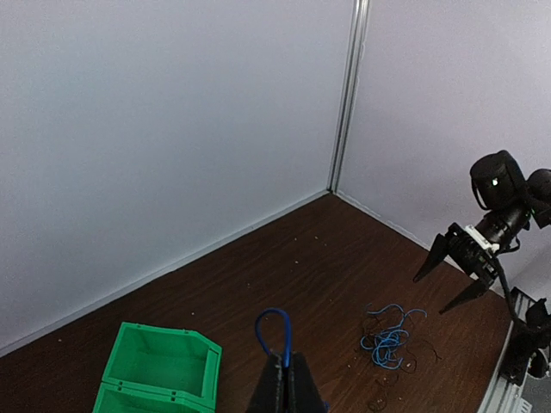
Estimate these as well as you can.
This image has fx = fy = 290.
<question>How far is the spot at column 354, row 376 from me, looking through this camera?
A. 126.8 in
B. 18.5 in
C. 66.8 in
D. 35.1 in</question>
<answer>B</answer>
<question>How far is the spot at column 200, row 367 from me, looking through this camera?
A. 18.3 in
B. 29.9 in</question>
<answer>A</answer>
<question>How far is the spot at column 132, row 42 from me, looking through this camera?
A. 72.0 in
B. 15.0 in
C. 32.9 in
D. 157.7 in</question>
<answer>B</answer>
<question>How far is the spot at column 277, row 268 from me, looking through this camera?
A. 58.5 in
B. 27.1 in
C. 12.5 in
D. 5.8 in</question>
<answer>B</answer>
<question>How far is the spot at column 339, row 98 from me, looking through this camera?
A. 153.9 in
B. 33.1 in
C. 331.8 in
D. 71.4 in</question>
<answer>B</answer>
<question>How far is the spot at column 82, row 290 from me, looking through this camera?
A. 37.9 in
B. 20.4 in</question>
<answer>B</answer>
